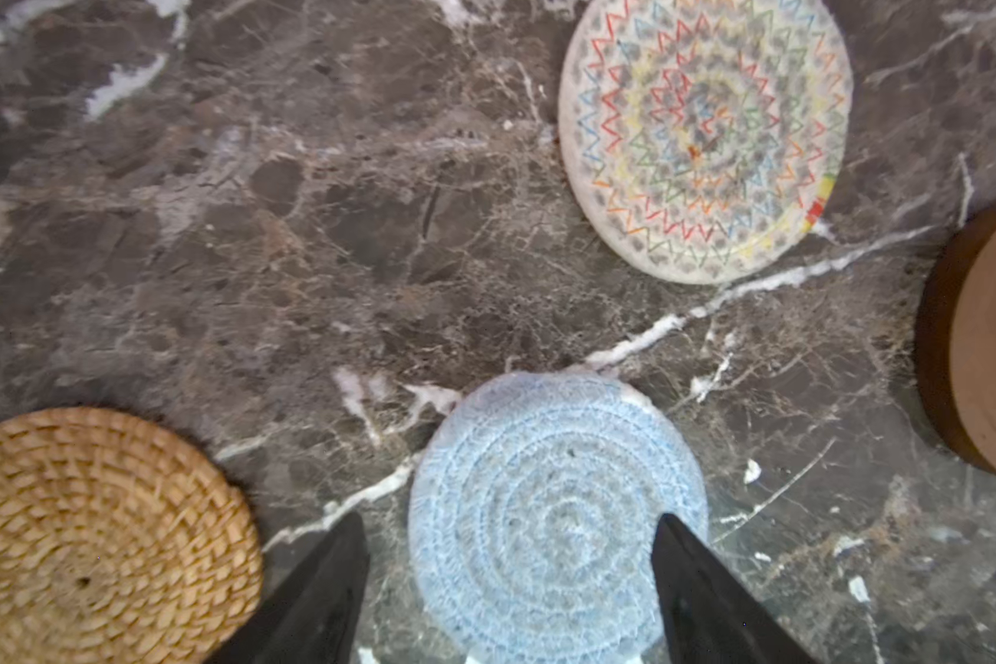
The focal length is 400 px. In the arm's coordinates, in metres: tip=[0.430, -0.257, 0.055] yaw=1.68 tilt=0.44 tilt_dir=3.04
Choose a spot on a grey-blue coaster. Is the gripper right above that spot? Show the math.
Grey-blue coaster: pixel (555, 468)
Spot straight below the gripper: (492, 466)
Gap right in the picture ≈ 0.022 m
Gap up in the picture ≈ -0.001 m
Picture right, in the arm's axes = (cos(yaw), sin(yaw)) = (cos(1.68), sin(1.68)) = (-0.109, 0.994)
Picture up, in the arm's axes = (-sin(yaw), cos(yaw)) = (-0.994, -0.109)
Move = gap right · picture right + gap up · picture up = 0.022 · (-0.109, 0.994) + (-0.001) · (-0.994, -0.109) = (-0.001, 0.022) m
Goal = tip + move = (0.430, -0.257) + (-0.001, 0.022) = (0.429, -0.235) m
Length of the move = √((-0.001)² + 0.022²) = 0.022 m
Lined up (within 0.02 m)? 0.022 ≥ 0.02, so no
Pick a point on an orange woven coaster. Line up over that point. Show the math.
Orange woven coaster: pixel (111, 556)
Spot straight below the gripper: (492, 466)
Gap right in the picture ≈ -0.120 m
Gap up in the picture ≈ -0.023 m
Picture right, in the arm's axes = (cos(yaw), sin(yaw)) = (cos(1.68), sin(1.68)) = (-0.109, 0.994)
Picture up, in the arm's axes = (-sin(yaw), cos(yaw)) = (-0.994, -0.109)
Move = gap right · picture right + gap up · picture up = -0.120 · (-0.109, 0.994) + (-0.023) · (-0.994, -0.109) = (0.036, -0.117) m
Goal = tip + move = (0.430, -0.257) + (0.036, -0.117) = (0.466, -0.374) m
Length of the move = √(0.036² + (-0.117)²) = 0.122 m
Lined up to begin with (within 0.02 m)? 0.122 ≥ 0.02, so no
